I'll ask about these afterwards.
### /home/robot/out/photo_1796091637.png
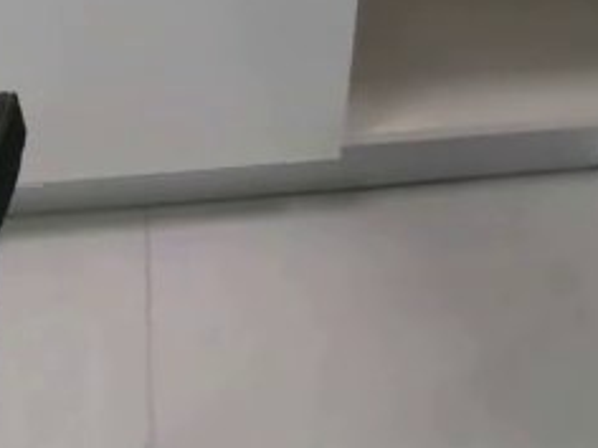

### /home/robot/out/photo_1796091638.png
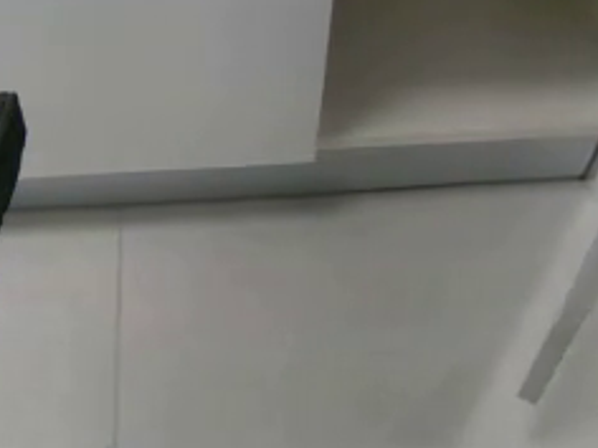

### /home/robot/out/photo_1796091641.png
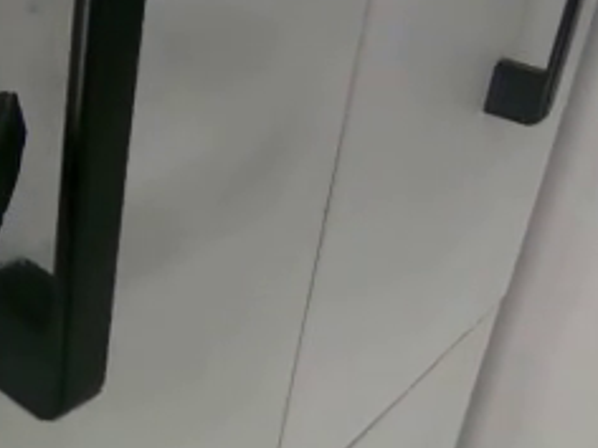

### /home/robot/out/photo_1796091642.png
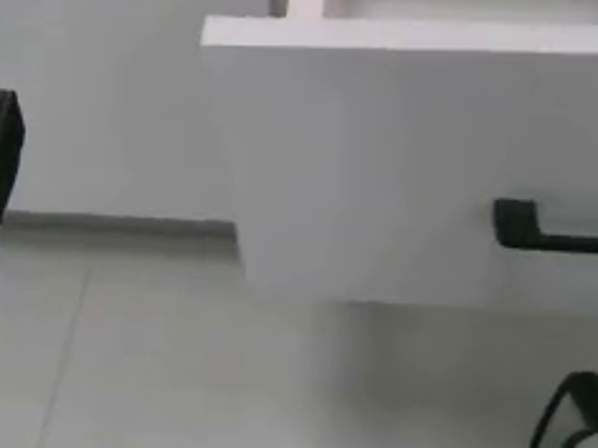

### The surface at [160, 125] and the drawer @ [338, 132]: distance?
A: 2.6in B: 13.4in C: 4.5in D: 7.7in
B

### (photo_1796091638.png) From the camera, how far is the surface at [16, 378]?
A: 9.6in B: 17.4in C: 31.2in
C

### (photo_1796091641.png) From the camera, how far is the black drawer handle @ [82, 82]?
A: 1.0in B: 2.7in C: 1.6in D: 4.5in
D

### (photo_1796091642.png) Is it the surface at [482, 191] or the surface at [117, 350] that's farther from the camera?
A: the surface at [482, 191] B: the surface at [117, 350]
B

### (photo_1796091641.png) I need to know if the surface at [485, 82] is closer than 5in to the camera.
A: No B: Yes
A

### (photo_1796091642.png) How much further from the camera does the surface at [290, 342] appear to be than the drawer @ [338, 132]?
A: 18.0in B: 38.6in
A

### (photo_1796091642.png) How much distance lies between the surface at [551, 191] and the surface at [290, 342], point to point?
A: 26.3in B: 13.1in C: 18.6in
C

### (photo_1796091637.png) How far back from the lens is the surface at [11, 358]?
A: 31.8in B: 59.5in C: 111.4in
A

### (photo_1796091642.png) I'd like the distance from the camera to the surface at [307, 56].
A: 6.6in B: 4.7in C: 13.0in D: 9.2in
C

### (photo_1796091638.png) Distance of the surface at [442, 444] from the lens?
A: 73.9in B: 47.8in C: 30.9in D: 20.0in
C

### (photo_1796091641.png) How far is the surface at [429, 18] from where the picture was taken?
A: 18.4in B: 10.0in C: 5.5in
B

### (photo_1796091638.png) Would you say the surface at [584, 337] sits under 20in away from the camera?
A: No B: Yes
A

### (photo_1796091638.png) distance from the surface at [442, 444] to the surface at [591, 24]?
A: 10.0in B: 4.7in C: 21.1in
C

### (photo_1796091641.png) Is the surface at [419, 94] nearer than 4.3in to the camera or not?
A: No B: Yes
A

